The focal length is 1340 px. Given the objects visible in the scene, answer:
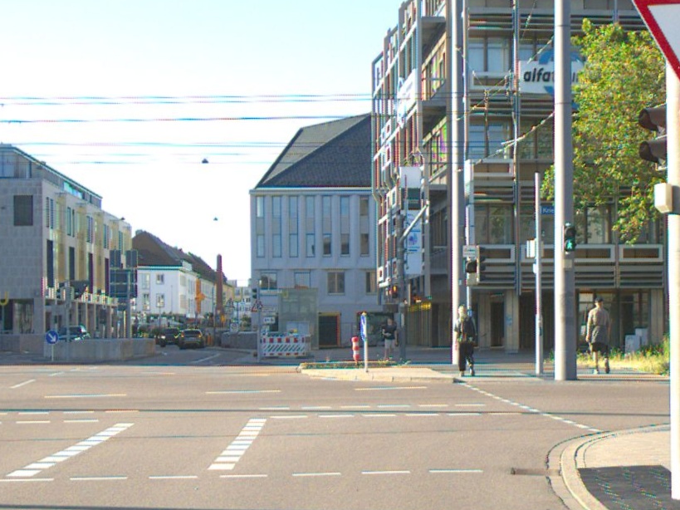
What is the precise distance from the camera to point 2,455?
1494 cm

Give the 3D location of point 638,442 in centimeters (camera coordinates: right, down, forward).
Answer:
(358, 213, 1581)

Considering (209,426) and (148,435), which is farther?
(209,426)

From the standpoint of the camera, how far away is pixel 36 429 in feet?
61.5

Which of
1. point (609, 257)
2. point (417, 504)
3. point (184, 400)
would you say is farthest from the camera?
point (609, 257)

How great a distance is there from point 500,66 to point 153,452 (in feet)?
179

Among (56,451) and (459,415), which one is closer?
(56,451)

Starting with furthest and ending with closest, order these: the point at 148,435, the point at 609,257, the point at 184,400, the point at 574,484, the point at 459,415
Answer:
the point at 609,257 > the point at 184,400 > the point at 459,415 > the point at 148,435 > the point at 574,484

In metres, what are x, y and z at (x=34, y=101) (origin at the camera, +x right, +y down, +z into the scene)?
(-7.57, -3.62, 33.92)

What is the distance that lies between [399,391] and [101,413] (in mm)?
6544

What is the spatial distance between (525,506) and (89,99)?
25260 mm

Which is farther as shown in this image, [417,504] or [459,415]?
[459,415]

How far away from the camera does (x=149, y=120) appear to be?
122 ft

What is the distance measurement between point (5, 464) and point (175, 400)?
33.7 feet

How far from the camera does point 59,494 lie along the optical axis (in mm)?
11494

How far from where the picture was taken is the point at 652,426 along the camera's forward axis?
18655 mm

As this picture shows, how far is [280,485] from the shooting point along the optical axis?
12238 millimetres

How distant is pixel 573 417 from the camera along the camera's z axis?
799 inches

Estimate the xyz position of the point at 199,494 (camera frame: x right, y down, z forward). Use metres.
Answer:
(-1.21, 1.96, 11.52)

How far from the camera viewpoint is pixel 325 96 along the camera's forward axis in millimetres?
34408

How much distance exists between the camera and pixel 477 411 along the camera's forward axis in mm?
21513

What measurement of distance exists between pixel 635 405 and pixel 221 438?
8597 mm

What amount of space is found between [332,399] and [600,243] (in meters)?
44.0
